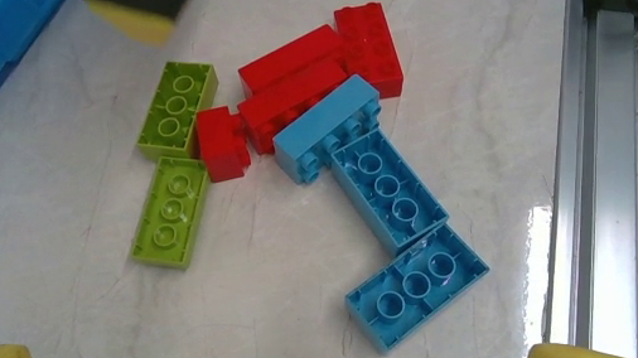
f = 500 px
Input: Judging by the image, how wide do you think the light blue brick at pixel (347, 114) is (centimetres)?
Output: about 2.7 centimetres
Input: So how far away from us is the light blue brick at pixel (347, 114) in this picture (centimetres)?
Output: about 27.3 centimetres
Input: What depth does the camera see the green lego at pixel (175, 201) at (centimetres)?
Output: about 28.4 centimetres
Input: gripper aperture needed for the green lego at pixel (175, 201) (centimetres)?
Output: about 3.3 centimetres
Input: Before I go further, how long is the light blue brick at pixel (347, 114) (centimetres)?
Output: about 6.8 centimetres
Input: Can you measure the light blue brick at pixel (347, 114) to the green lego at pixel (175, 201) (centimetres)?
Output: about 10.9 centimetres
